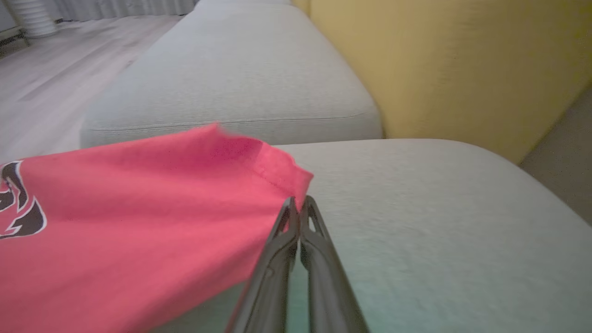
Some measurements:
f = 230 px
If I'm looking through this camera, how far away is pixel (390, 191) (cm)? 21.3 cm.
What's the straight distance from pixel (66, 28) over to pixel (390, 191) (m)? 3.689 m.
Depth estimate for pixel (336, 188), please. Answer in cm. 21.2 cm.
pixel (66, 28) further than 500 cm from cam No.
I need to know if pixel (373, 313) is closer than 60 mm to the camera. No.
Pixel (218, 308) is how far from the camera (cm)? 12.8 cm.
